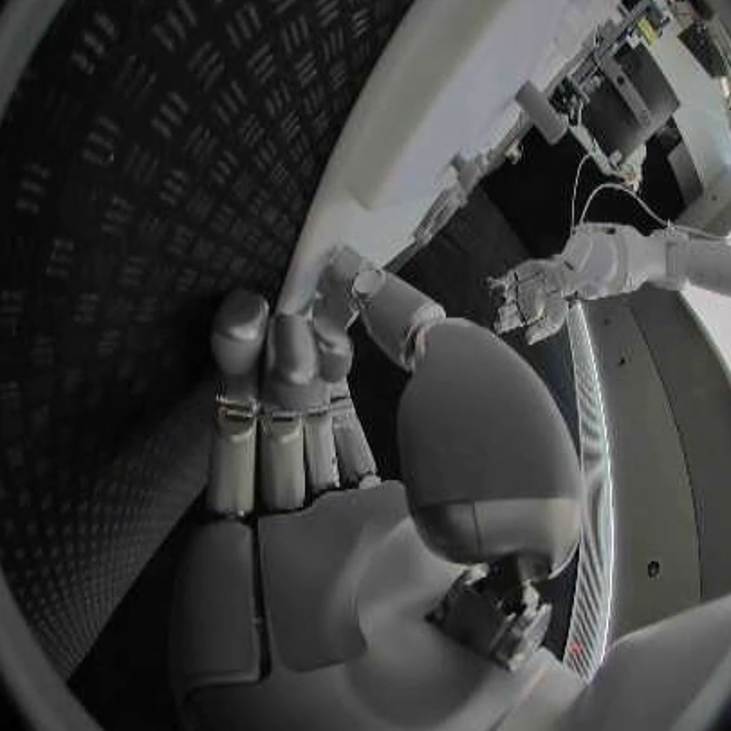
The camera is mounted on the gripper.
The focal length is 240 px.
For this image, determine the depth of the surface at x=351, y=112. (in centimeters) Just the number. 6.0
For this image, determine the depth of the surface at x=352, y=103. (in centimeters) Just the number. 5.7
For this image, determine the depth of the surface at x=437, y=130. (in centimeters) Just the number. 6.2
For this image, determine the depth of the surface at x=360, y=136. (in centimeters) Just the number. 6.1
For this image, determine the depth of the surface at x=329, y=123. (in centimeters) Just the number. 5.7
